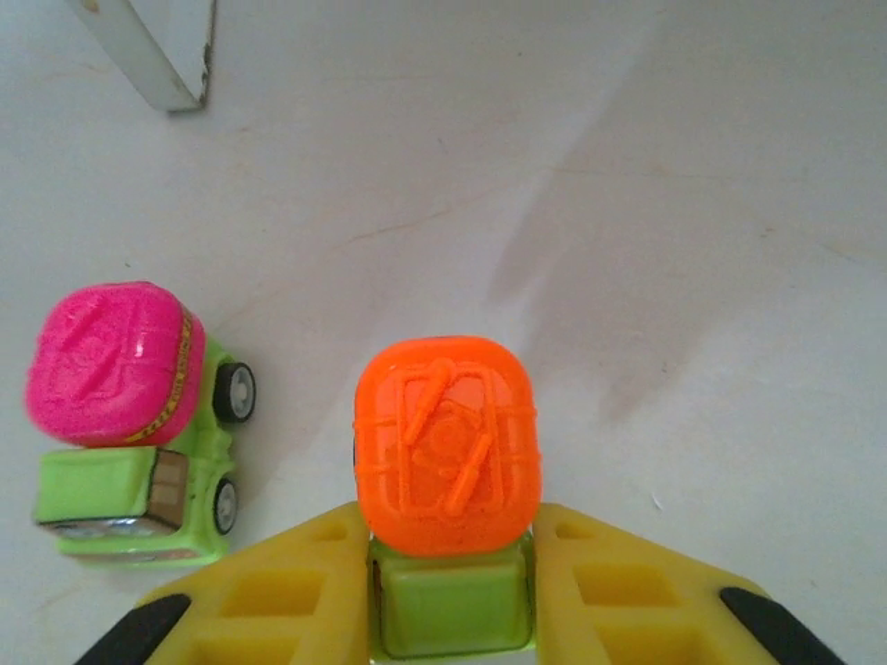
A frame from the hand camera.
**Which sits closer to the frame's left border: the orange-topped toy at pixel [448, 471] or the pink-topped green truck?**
The pink-topped green truck

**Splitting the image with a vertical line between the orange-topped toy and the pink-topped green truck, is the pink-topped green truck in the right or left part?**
Left

